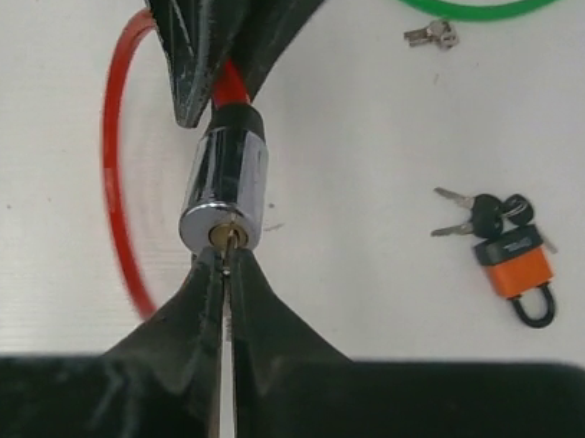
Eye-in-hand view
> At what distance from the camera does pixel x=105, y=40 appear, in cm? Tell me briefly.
Along the camera's viewing axis, pixel x=105, y=40 is 41.7 cm out.
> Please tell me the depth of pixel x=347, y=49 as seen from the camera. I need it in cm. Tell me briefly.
In camera coordinates, pixel x=347, y=49 has a depth of 45.1 cm.
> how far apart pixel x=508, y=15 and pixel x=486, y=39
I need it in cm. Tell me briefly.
As the crow flies, pixel x=508, y=15 to pixel x=486, y=39 is 2.8 cm.
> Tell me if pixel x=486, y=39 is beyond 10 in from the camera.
Yes
